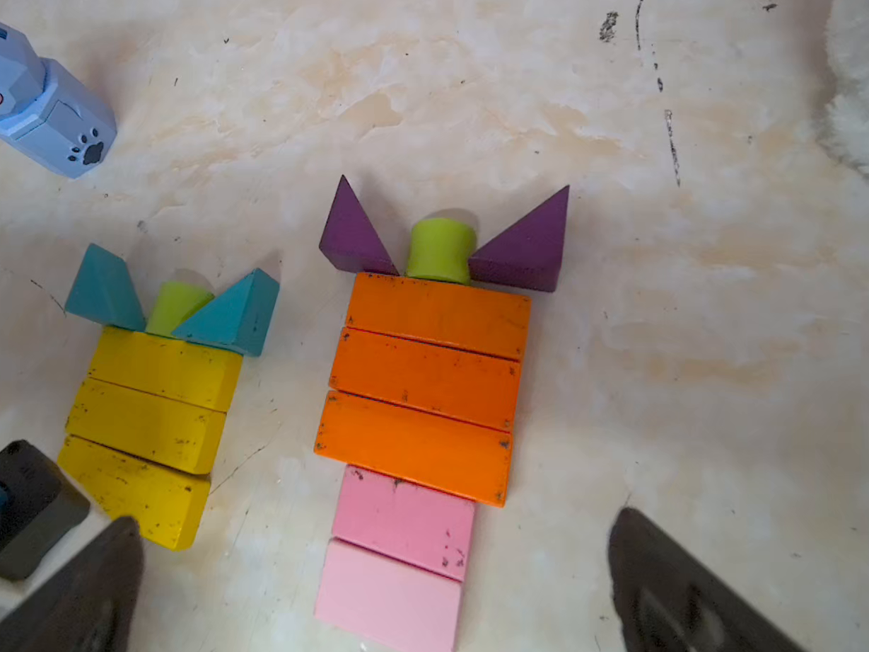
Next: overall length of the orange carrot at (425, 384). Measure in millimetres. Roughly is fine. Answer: 88 mm
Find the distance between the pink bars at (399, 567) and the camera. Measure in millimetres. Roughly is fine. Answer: 201 mm
